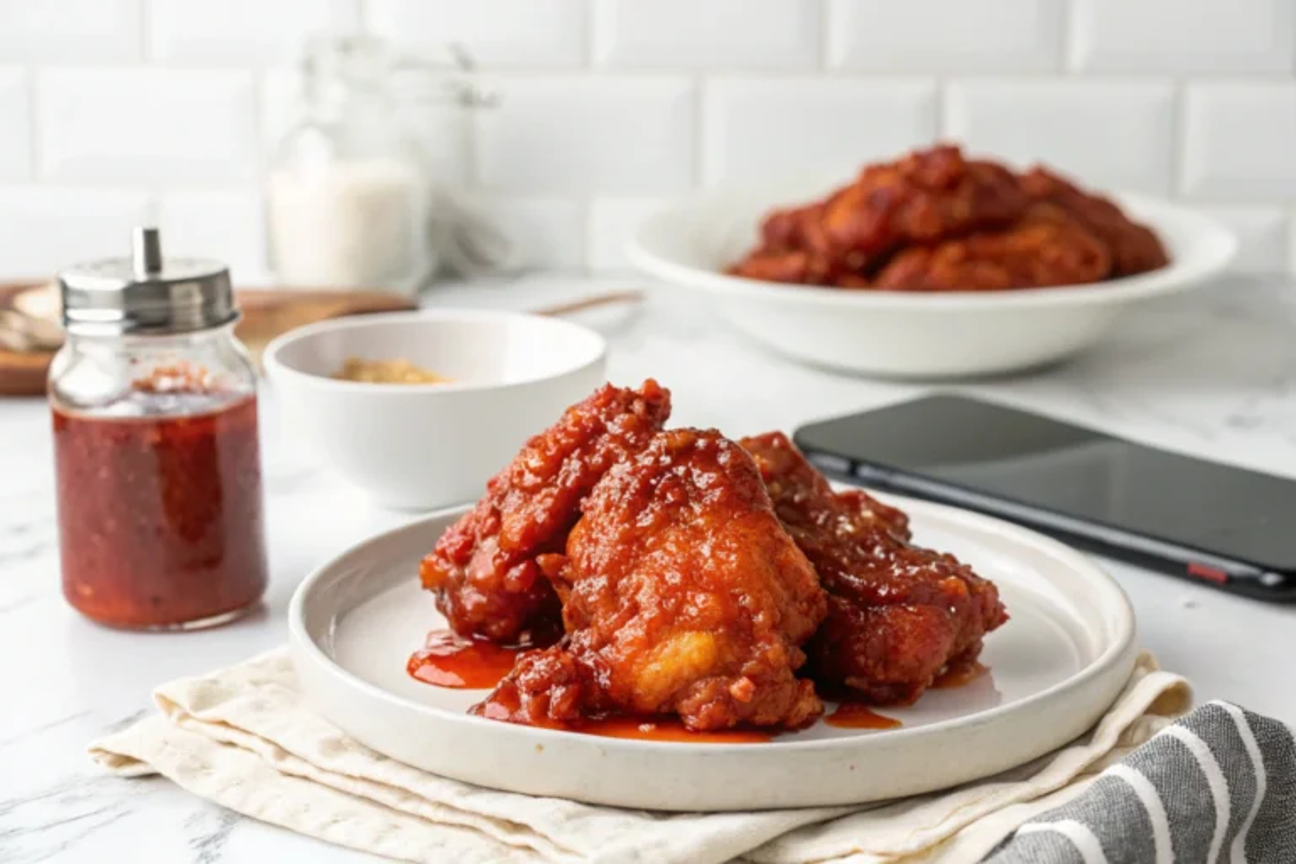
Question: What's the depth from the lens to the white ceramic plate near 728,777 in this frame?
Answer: 66 cm

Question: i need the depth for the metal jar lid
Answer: 78 cm

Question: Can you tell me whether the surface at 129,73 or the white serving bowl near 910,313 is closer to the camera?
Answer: the white serving bowl near 910,313

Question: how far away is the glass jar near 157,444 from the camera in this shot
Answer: 80 cm

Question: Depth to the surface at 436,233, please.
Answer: 150 cm

